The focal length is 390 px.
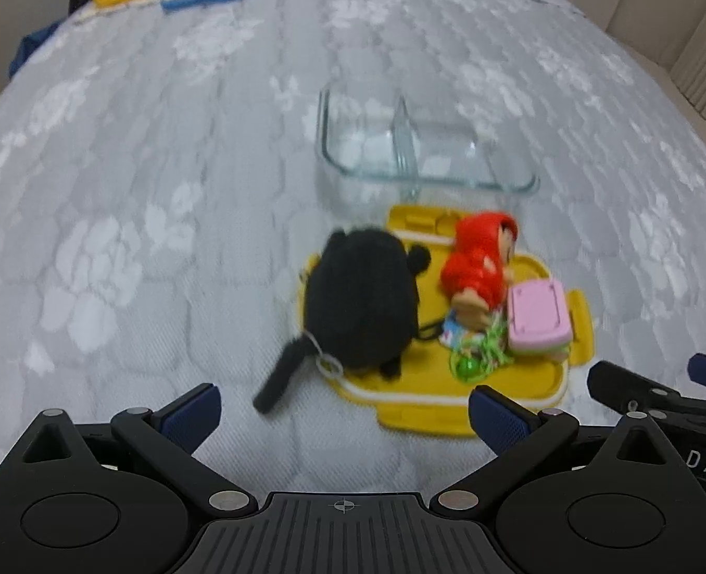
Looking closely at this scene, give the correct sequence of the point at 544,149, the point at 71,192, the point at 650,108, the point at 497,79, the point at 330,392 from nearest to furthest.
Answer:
1. the point at 330,392
2. the point at 71,192
3. the point at 544,149
4. the point at 497,79
5. the point at 650,108

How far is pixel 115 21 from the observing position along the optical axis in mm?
482

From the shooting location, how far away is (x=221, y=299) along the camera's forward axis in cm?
26.7

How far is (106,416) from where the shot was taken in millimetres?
214

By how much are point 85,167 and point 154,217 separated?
12.3cm

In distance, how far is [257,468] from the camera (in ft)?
0.708

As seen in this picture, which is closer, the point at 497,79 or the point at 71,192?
the point at 71,192

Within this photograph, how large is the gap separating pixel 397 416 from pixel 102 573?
0.212 metres

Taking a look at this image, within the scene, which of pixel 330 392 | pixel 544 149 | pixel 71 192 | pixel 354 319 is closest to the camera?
pixel 354 319

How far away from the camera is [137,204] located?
0.297m

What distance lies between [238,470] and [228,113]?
1.101 feet

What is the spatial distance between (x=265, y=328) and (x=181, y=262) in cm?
8.6

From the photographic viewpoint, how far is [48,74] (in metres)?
0.396

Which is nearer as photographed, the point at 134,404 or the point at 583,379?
the point at 134,404

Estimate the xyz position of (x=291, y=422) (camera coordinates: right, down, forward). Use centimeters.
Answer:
(-3.8, 8.5, 23.3)

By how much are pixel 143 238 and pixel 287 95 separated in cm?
22.4

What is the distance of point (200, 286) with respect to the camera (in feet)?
0.882

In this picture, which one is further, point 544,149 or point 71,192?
point 544,149

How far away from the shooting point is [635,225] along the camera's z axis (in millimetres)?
367

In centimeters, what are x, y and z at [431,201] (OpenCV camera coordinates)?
(7.0, -7.6, 33.7)

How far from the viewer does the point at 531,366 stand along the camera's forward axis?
10.42 inches

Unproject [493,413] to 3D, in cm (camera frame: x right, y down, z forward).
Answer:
(4.6, 4.1, 11.7)

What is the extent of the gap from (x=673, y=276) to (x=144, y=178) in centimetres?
57.2
